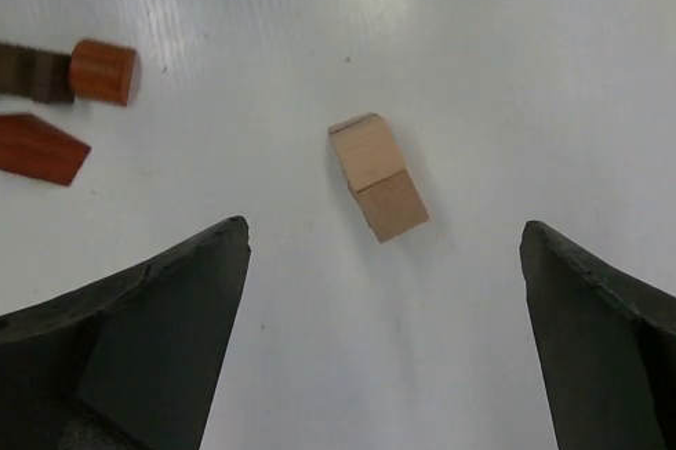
In the camera's view, which way would the red wedge need to slide to line up with the tower: left or right?
right
Which direction, right or left from the camera's perspective, does the red wedge travel if someone pushes it directly away from the tower?
left
